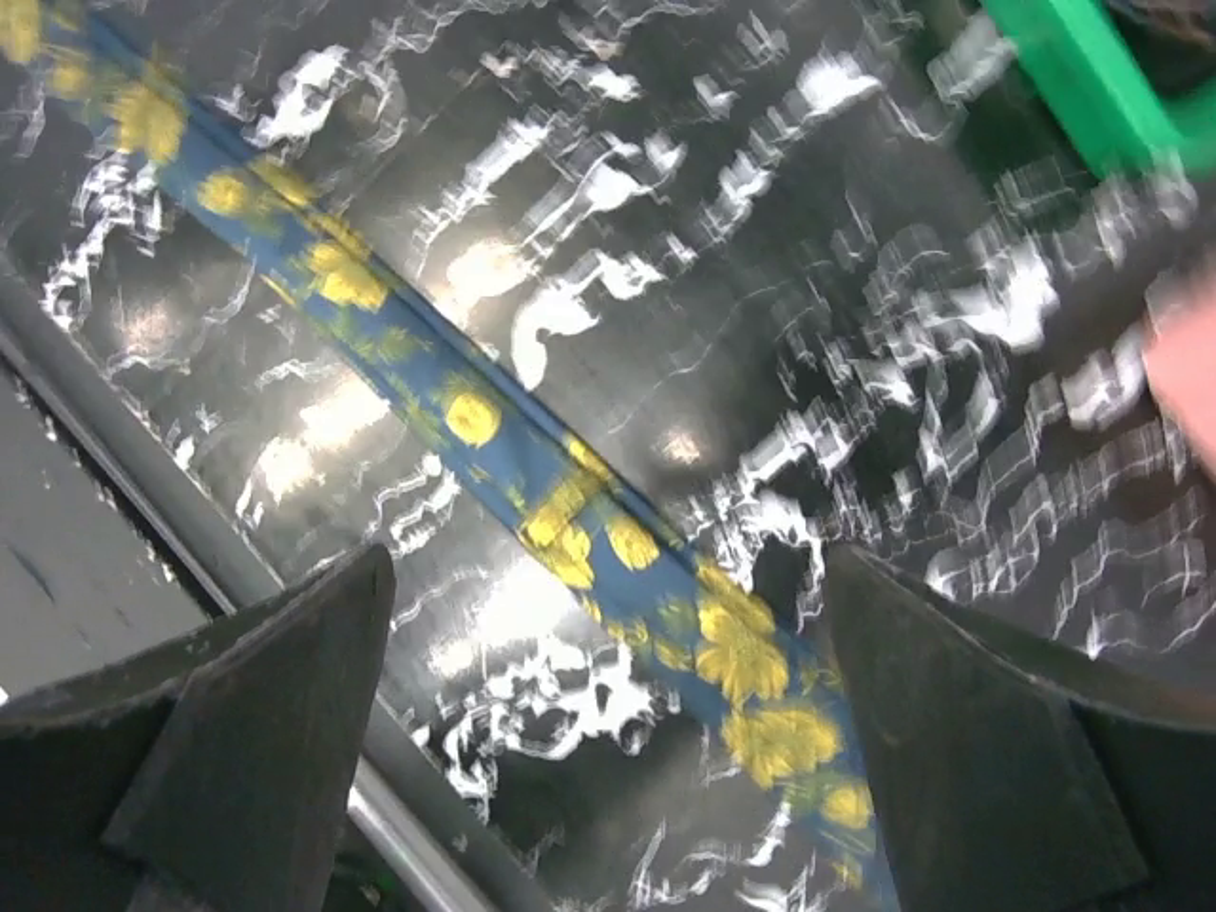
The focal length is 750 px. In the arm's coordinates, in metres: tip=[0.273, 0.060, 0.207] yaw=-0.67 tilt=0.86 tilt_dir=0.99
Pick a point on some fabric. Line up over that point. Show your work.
Fabric: pixel (753, 683)
Going straight down, the gripper lands at: (657, 499)
Error right in the image ≈ 0.044 m
Error up in the image ≈ -0.085 m
Image right, in the arm's axes = (cos(yaw), sin(yaw)) = (cos(-0.67), sin(-0.67)) = (0.784, -0.621)
Image up, in the arm's axes = (-sin(yaw), cos(yaw)) = (0.621, 0.784)
Move = error right × image right + error up × image up = 0.044 × (0.784, -0.621) + (-0.085) × (0.621, 0.784) = (-0.018, -0.094) m
Target = tip + move = (0.273, 0.060) + (-0.018, -0.094) = (0.255, -0.034) m
Length of the move = √((-0.018)² + (-0.094)²) = 0.096 m
Already lined up (within 0.02 m)? 0.096 ≥ 0.02, so no
